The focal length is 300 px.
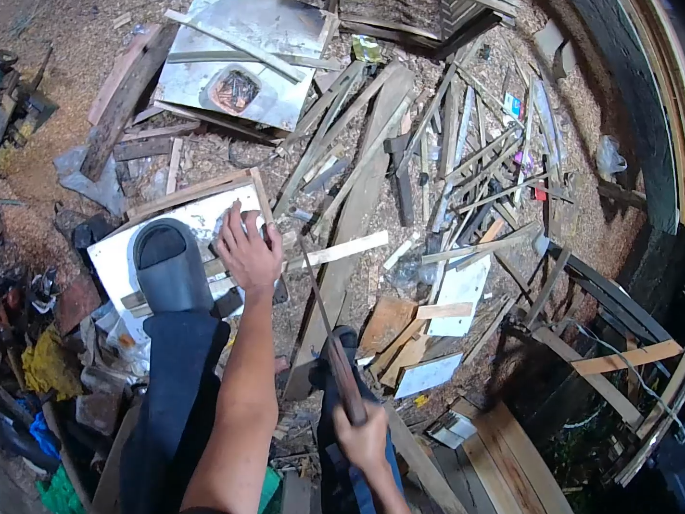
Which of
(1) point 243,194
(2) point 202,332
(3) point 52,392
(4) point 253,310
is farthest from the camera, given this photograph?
(3) point 52,392

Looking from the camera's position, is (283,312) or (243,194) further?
(283,312)

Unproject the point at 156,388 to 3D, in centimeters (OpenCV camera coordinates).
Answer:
(-19.9, 14.4, 25.4)

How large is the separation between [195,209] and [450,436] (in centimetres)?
162.5

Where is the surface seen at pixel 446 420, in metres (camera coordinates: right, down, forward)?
(0.575, 0.836, 1.317)

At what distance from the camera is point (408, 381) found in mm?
1110

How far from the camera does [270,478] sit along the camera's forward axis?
1.13 metres

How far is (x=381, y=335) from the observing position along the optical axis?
3.465 feet

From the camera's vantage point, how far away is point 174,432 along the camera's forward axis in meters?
0.22

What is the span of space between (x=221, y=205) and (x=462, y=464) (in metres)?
1.77

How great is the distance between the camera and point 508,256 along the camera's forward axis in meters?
1.07

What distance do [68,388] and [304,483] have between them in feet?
3.92

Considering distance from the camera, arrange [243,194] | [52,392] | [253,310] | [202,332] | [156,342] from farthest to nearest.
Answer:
[52,392]
[243,194]
[253,310]
[202,332]
[156,342]

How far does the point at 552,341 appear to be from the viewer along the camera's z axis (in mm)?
944

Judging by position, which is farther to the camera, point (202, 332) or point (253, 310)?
point (253, 310)

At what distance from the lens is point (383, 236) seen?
21.54 inches

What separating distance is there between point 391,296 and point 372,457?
0.71 m

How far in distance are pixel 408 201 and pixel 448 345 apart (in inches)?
26.10

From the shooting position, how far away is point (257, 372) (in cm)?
31.1

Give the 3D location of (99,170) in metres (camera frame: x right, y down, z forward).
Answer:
(-0.664, -0.258, 0.597)

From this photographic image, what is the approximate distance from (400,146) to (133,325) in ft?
2.62

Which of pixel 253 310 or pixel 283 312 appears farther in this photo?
pixel 283 312

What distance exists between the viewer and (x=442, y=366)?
1.19 meters
